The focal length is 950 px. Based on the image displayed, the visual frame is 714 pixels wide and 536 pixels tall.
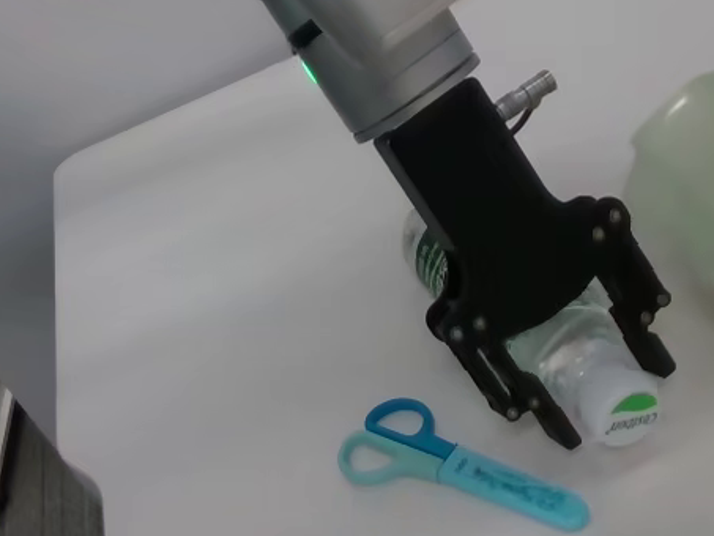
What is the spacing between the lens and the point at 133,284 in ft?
2.122

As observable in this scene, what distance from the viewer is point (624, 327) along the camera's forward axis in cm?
39.9

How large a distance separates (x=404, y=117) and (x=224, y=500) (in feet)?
0.732

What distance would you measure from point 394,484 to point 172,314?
0.743ft

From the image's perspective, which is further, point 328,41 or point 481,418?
point 481,418

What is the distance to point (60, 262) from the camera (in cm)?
70.7

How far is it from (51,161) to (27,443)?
109.9 centimetres

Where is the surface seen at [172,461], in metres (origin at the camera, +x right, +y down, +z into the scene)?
(-0.096, 0.100, 0.497)

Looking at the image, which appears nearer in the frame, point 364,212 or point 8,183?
point 364,212

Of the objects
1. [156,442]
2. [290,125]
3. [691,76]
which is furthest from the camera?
[290,125]

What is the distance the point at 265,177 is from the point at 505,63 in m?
0.199

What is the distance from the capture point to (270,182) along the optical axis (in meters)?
0.696

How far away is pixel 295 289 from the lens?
1.906 feet

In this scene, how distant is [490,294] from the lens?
36.3cm

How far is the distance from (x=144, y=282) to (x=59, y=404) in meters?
0.108

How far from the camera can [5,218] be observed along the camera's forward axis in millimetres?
873

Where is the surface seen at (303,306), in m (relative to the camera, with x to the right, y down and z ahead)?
(-0.032, 0.023, 0.563)

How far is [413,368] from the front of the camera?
490 mm

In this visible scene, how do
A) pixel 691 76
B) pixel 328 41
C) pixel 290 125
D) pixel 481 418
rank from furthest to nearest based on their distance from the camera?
pixel 290 125, pixel 691 76, pixel 481 418, pixel 328 41

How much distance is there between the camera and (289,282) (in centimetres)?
58.7

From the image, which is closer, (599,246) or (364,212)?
(599,246)

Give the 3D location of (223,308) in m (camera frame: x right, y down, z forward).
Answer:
(-0.083, 0.025, 0.590)

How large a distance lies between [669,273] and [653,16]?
0.289m
